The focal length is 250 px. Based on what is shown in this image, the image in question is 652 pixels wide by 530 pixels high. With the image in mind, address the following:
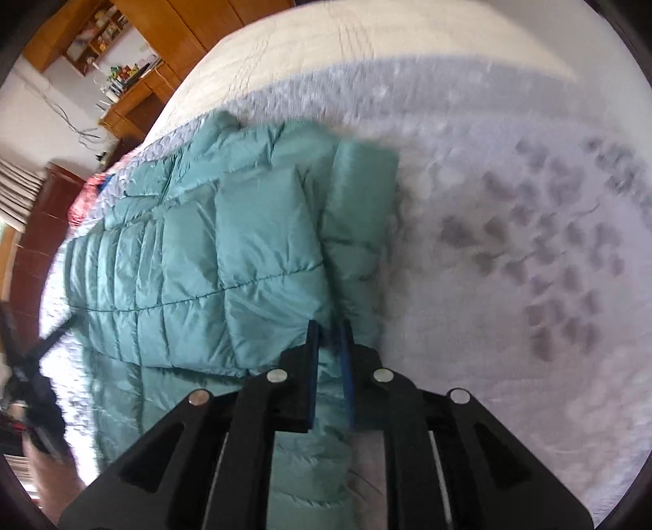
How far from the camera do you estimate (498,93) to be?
0.21 metres

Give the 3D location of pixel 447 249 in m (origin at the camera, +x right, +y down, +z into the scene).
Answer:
(0.097, -0.014, 0.179)

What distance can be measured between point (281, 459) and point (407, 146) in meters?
0.29

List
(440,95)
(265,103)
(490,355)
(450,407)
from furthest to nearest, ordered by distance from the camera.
(265,103) > (440,95) > (490,355) > (450,407)

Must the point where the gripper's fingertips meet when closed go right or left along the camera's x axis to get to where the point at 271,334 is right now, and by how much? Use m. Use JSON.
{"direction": "left", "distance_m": 0.034}

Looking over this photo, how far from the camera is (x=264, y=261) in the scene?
152mm

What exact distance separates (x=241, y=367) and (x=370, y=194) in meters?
0.15

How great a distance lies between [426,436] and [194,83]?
0.78m

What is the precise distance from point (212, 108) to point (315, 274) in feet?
1.39

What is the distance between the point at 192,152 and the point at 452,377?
1.224 feet

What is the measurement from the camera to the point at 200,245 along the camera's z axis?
0.555ft

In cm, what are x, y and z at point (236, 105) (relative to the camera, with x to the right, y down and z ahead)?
(-14.4, -26.7, 33.3)

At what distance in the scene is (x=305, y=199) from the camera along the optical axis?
0.528ft

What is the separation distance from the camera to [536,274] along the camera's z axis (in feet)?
0.49

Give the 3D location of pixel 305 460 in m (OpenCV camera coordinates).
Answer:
(-0.013, 0.133, 0.135)

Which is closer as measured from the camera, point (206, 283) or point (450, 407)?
point (450, 407)

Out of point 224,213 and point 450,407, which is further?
point 224,213

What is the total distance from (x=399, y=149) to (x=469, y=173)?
71 mm

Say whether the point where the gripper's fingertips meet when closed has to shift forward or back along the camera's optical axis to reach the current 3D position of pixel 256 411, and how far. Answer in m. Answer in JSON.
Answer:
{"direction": "back", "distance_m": 0.068}

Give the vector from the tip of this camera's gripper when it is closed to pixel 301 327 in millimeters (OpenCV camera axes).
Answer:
(-14, 0, 19)

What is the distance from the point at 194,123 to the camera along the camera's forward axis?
360 millimetres

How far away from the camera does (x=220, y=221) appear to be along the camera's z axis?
0.17m

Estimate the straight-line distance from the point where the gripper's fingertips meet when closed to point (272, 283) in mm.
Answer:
47

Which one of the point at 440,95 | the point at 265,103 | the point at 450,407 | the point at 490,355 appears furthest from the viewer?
the point at 265,103

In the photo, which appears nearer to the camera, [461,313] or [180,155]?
[461,313]

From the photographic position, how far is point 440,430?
6.1 centimetres

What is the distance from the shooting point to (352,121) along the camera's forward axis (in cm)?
24.6
